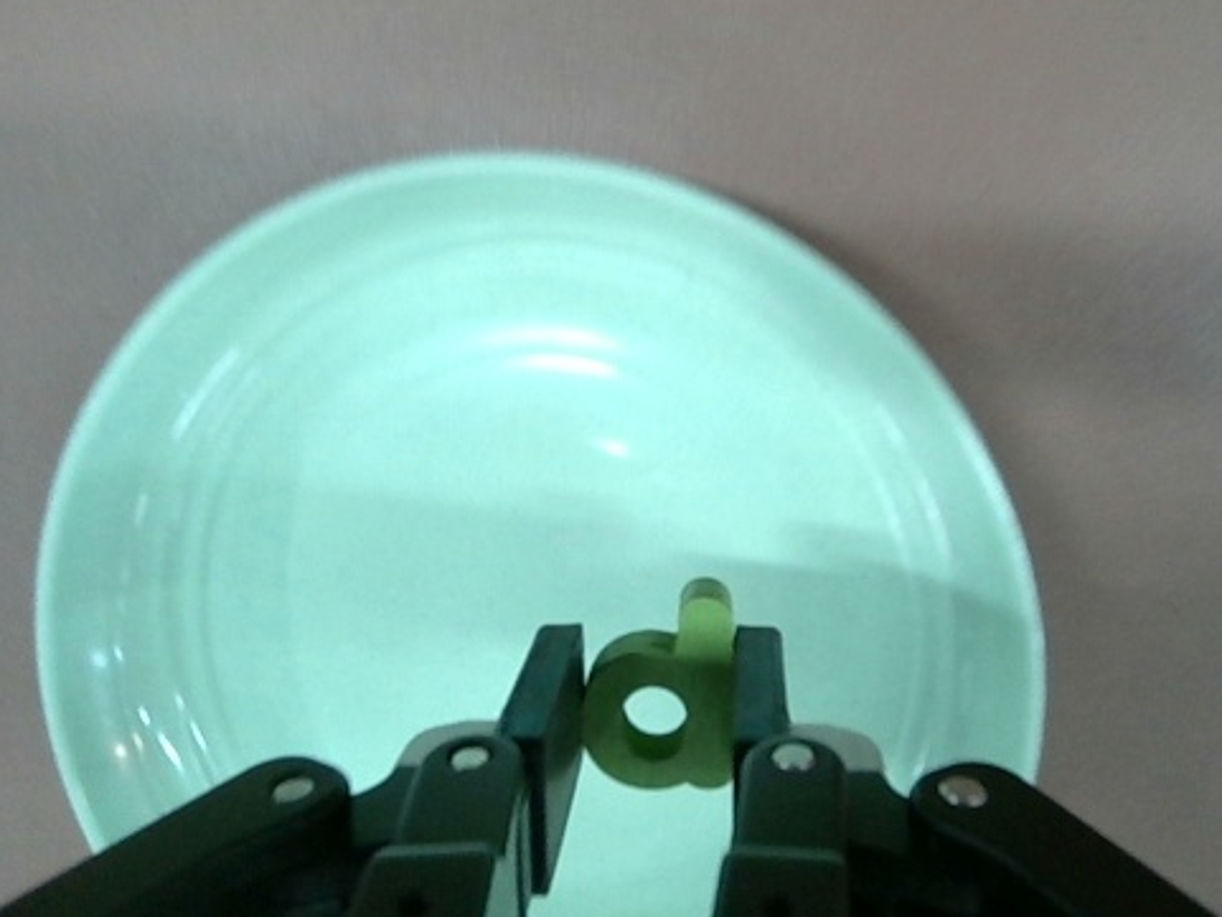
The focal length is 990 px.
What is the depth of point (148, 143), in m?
0.22
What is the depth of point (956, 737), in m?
0.19
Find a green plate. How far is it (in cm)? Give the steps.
Location: (463, 402)
Endpoints: (49, 517), (981, 448)
Size in pixels = √((981 - 49)² + (517 - 448)²) = 935 px
Physical size ≈ 18.4 cm
Depth = focal length × physical size / size in pixels = 990 × 18.4 / 935 = 19.5 cm
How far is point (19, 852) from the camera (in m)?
0.24
